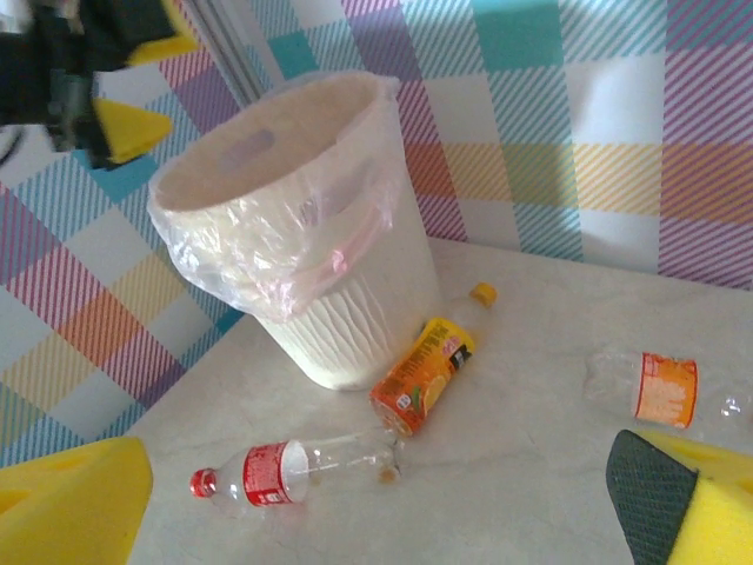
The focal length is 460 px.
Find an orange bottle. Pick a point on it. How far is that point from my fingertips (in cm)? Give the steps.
Where the fingertips would meet: pixel (378, 458), depth: about 9.3 cm
Orange bottle: pixel (424, 374), depth: about 48.9 cm
Ahead = object depth - fingertip depth = 48.9 - 9.3 = 39.6 cm
Right of the fingertips: about 5.5 cm
Down from the fingertips: about 6.1 cm
Total distance = sqrt(ahead^2 + right^2 + down^2) = sqrt(39.6^2 + 5.5^2 + 6.1^2) = 40.4 cm
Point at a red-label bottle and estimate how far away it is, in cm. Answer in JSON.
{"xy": [288, 469], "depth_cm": 46.4}
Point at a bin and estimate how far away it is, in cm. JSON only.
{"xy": [353, 318], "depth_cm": 48.7}
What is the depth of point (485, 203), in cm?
64.5
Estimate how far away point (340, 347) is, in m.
0.52
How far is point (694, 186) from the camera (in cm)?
45.7
